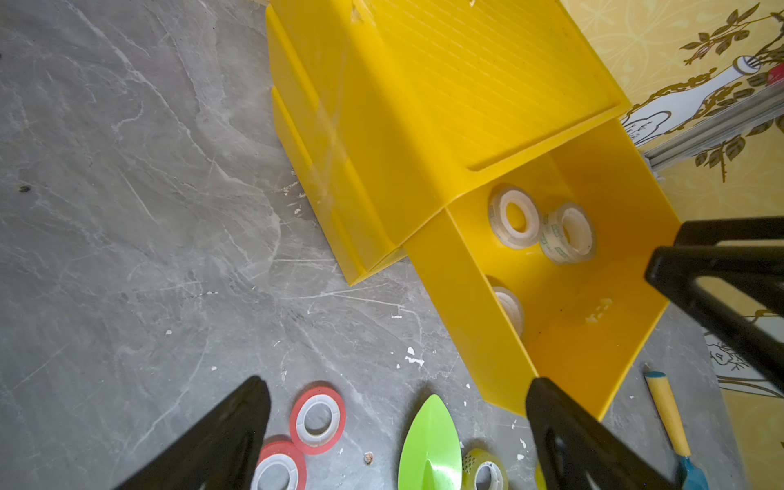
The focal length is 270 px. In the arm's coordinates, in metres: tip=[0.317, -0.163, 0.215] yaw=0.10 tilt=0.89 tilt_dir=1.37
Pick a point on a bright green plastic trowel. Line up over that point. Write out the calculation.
Bright green plastic trowel: at (431, 463)
Spot straight below the gripper: (322, 363)
Gap right in the image ≈ 0.118 m
Gap up in the image ≈ -0.092 m
Image right, in the arm's axes = (cos(yaw), sin(yaw)) = (cos(0.10), sin(0.10)) = (0.995, 0.100)
Image up, in the arm's axes = (-sin(yaw), cos(yaw)) = (-0.100, 0.995)
Move = gap right × image right + gap up × image up = 0.118 × (0.995, 0.100) + (-0.092) × (-0.100, 0.995) = (0.127, -0.080) m
Goal = tip + move = (0.317, -0.163) + (0.127, -0.080) = (0.444, -0.243) m
Distance to move = √(0.127² + (-0.080)²) = 0.150 m
Lined up before moving (within 0.02 m)? 0.150 ≥ 0.02, so no
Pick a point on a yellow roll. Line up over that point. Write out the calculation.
Yellow roll: at (477, 460)
Spot straight below the gripper: (322, 363)
Gap right in the image ≈ 0.166 m
Gap up in the image ≈ -0.090 m
Image right, in the arm's axes = (cos(yaw), sin(yaw)) = (cos(0.10), sin(0.10)) = (0.995, 0.100)
Image up, in the arm's axes = (-sin(yaw), cos(yaw)) = (-0.100, 0.995)
Move = gap right × image right + gap up × image up = 0.166 × (0.995, 0.100) + (-0.090) × (-0.100, 0.995) = (0.174, -0.073) m
Goal = tip + move = (0.317, -0.163) + (0.174, -0.073) = (0.491, -0.236) m
Distance to move = √(0.174² + (-0.073)²) = 0.189 m
Lined up before moving (within 0.02 m)? 0.189 ≥ 0.02, so no
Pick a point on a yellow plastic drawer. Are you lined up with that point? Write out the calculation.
Yellow plastic drawer: at (592, 307)
Spot straight below the gripper: (322, 363)
Gap right in the image ≈ 0.166 m
Gap up in the image ≈ 0.040 m
Image right, in the arm's axes = (cos(yaw), sin(yaw)) = (cos(0.10), sin(0.10)) = (0.995, 0.100)
Image up, in the arm's axes = (-sin(yaw), cos(yaw)) = (-0.100, 0.995)
Move = gap right × image right + gap up × image up = 0.166 × (0.995, 0.100) + 0.040 × (-0.100, 0.995) = (0.161, 0.056) m
Goal = tip + move = (0.317, -0.163) + (0.161, 0.056) = (0.478, -0.107) m
Distance to move = √(0.161² + 0.056²) = 0.170 m
Lined up (within 0.02 m)? 0.170 ≥ 0.02, so no
